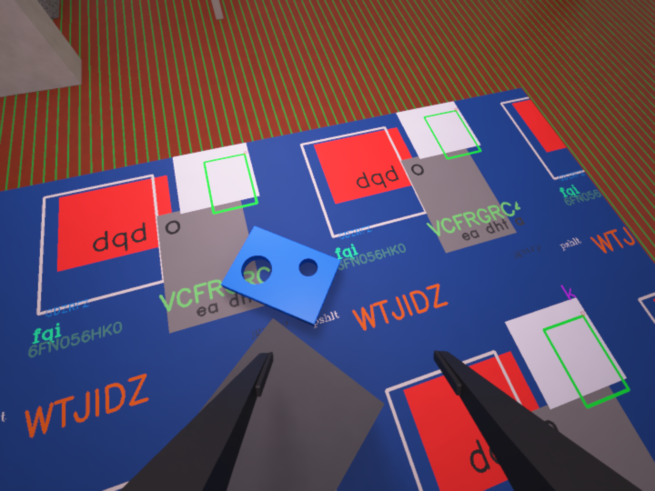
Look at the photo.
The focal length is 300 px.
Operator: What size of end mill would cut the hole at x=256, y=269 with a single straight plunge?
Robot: 2.5 cm.
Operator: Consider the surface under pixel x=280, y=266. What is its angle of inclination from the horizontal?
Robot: 0°.
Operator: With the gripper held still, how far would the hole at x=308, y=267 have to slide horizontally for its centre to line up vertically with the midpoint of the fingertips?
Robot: 7.6 cm.
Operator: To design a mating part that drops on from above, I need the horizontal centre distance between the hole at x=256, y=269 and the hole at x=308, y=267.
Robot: 4.2 cm.
